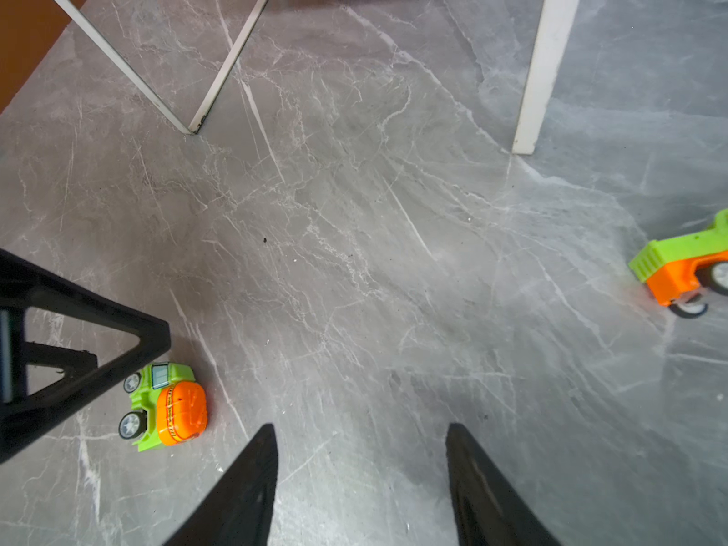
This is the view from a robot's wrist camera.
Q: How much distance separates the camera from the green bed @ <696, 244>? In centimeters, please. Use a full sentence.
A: The distance between the camera and the green bed @ <696, 244> comes out to 12.9 centimetres.
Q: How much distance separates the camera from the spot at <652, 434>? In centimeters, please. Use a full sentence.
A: The distance between the camera and the spot at <652, 434> comes out to 13.3 centimetres.
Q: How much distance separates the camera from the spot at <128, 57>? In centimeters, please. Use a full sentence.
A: The distance between the camera and the spot at <128, 57> comes out to 36.7 centimetres.
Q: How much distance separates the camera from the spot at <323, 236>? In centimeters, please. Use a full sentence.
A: The distance between the camera and the spot at <323, 236> comes out to 20.9 centimetres.
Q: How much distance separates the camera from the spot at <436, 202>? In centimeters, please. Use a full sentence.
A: The distance between the camera and the spot at <436, 202> comes out to 19.4 centimetres.
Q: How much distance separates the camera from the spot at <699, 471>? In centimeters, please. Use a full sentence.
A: The distance between the camera and the spot at <699, 471> comes out to 12.6 centimetres.
